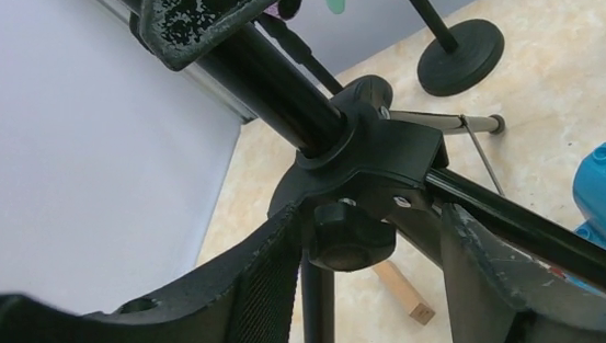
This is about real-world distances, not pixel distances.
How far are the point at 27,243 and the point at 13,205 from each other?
0.156 feet

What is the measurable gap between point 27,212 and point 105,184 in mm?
99

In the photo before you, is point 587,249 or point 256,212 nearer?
point 587,249

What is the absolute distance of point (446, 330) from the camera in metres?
0.369

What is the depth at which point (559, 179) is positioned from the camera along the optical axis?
36.8 cm

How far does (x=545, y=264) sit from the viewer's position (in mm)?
145

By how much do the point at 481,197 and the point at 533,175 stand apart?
0.936 ft

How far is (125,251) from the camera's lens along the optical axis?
67.4cm

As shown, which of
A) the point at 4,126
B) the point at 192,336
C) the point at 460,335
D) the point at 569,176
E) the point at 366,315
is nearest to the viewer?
the point at 192,336

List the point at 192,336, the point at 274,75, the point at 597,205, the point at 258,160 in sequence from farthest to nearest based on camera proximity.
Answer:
the point at 258,160, the point at 597,205, the point at 274,75, the point at 192,336

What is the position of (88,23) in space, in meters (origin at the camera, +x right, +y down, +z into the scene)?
(-0.316, -0.221, 0.745)

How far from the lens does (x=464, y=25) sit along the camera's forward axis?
1.793 feet

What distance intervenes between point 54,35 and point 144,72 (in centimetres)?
13.2

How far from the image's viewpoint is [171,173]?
2.512 feet

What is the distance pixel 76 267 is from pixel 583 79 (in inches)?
24.10

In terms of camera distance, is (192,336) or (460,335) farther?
(460,335)

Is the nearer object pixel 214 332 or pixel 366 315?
pixel 214 332

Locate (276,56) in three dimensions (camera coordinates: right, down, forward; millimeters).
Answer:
(-7, -33, 136)

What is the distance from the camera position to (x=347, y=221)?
0.139 meters

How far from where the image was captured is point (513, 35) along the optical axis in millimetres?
501

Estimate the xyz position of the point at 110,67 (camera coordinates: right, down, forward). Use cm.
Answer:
(-28.5, -15.7, 74.8)

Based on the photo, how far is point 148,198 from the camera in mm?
723

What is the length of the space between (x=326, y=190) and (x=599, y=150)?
175 millimetres
